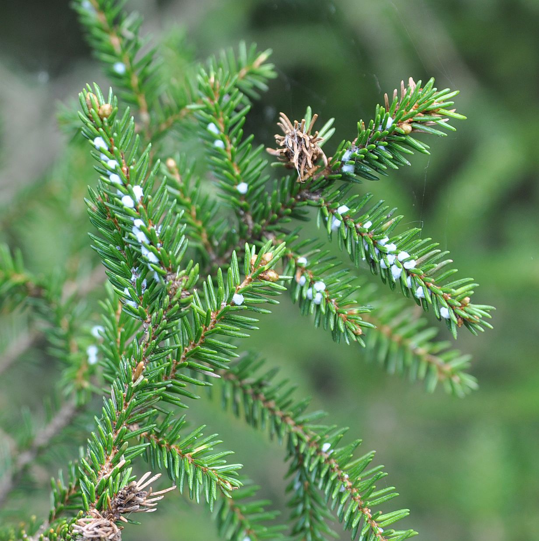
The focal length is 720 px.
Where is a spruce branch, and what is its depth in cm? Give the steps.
Pixel: (400, 257)
Opposite edges: (321, 196), (491, 327)
Size in the image = √((491 − 321)² + (327 − 196)²) = 215 px
Physical size ≈ 7.0 cm
Distance = focal length × physical size ÷ size in the image = 720 × 7.0 ÷ 215 = 23.4 cm
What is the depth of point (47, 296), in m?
0.31
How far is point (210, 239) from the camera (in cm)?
27.3
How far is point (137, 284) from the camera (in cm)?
22.4
